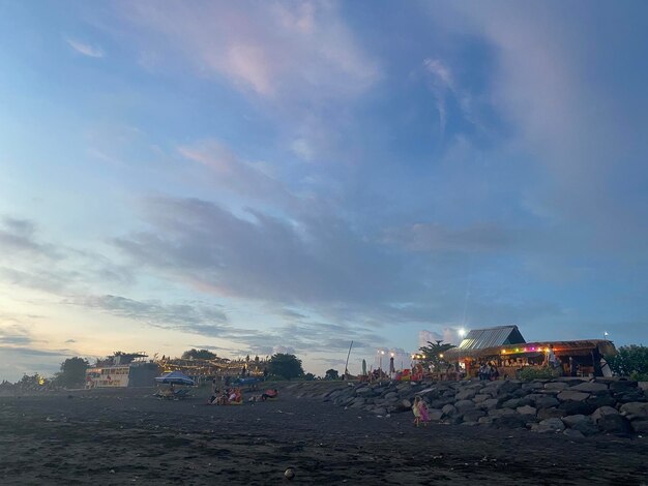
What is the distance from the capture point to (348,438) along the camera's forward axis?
16.3 m

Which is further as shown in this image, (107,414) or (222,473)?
(107,414)

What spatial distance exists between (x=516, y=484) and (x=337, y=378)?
169ft

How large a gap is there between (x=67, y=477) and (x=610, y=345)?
3575 cm

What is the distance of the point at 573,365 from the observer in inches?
1325

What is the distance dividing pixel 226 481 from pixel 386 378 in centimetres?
3521

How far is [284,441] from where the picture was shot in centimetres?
1514

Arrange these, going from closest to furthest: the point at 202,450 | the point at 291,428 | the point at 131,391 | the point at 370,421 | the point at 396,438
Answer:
the point at 202,450 → the point at 396,438 → the point at 291,428 → the point at 370,421 → the point at 131,391

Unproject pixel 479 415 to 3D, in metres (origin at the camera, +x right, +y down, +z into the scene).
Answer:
(8.44, 9.34, 22.70)

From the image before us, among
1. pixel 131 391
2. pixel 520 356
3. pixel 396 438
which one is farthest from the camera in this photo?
pixel 131 391

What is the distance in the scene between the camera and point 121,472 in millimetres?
9445

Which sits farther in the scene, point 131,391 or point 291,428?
point 131,391

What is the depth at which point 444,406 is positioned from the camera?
25.1 meters

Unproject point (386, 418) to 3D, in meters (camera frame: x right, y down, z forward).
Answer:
(3.82, 10.71, 25.58)

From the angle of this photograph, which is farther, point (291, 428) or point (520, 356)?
point (520, 356)

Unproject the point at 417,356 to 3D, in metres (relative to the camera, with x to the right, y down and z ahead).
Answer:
(13.51, 16.34, 60.44)

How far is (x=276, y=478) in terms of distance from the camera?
9.09 m

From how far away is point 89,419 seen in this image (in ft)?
77.0

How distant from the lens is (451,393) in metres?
28.8

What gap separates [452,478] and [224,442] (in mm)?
8311

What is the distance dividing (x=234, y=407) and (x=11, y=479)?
26.0 metres

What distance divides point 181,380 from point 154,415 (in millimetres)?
19570

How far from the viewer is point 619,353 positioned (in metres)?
35.0
